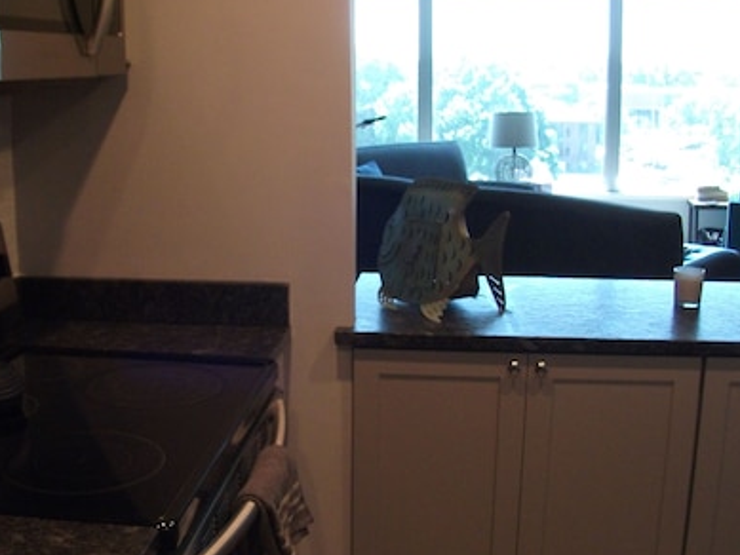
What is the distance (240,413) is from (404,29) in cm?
581

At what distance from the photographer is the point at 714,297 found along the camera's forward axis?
245 cm

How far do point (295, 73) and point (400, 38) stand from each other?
17.2 ft

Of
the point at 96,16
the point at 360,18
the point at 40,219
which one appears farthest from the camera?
the point at 360,18

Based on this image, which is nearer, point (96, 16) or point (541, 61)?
point (96, 16)

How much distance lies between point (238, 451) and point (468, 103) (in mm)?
5898

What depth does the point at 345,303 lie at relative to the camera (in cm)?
212

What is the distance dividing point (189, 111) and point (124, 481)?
0.92 meters

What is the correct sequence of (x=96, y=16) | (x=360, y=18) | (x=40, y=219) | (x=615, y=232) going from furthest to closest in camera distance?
(x=360, y=18)
(x=615, y=232)
(x=40, y=219)
(x=96, y=16)

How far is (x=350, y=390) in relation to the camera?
7.14 ft

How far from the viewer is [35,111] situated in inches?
81.6

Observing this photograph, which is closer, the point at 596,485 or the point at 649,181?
the point at 596,485

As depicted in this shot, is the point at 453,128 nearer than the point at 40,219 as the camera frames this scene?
No

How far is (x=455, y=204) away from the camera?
86.9 inches

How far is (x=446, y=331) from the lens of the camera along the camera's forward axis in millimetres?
2120

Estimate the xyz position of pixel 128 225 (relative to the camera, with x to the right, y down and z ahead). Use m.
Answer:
(-0.51, -0.11, 2.12)

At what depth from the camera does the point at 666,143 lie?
734 cm

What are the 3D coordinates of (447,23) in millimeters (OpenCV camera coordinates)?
(543, -1775, 7123)

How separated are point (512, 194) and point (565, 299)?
1340 millimetres

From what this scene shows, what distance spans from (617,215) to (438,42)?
377 cm

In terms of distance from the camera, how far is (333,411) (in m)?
2.19

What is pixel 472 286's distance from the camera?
226 centimetres

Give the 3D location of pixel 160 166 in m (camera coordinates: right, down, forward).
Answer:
(-0.43, -0.23, 2.09)
